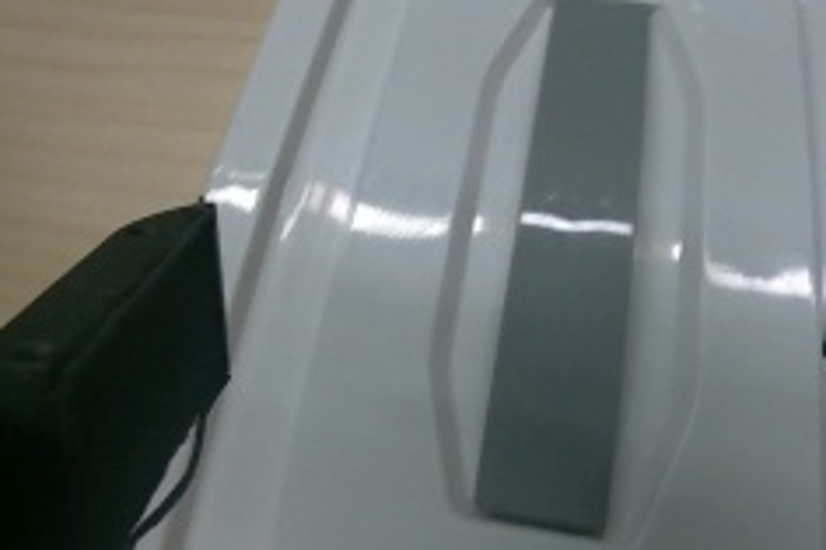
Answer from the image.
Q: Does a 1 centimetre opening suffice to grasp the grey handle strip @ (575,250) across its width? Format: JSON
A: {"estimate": false}
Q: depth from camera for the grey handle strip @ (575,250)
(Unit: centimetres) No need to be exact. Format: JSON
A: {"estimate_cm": 16}
